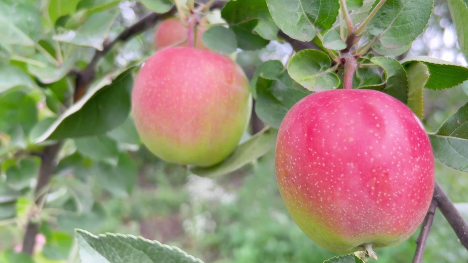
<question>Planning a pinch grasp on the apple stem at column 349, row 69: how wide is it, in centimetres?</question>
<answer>About 0.5 centimetres across.</answer>
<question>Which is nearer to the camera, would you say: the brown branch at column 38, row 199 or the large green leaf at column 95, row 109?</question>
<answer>That's the large green leaf.</answer>
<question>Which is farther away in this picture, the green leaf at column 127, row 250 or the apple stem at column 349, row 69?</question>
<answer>It would be the apple stem.</answer>
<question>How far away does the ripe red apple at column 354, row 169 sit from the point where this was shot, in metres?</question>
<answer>It's about 0.197 metres away.</answer>
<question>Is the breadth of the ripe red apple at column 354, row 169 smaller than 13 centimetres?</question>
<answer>Yes.</answer>
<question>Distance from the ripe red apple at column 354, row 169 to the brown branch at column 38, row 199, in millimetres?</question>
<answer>333 millimetres</answer>
